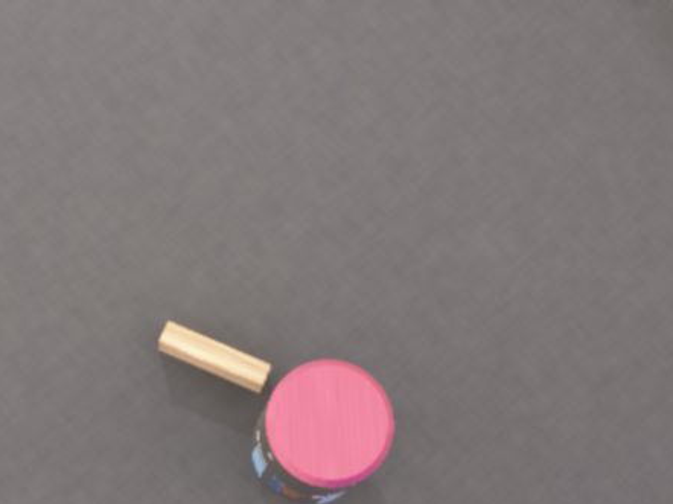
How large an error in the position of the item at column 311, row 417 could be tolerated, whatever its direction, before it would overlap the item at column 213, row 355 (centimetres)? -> Roughly 1.1 cm
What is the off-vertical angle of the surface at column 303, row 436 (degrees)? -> Roughly 90°
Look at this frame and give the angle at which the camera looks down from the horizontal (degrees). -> Roughly 71°
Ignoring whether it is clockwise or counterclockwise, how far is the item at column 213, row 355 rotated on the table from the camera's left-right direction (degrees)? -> Roughly 22°
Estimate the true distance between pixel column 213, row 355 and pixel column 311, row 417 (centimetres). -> Roughly 11.2 cm
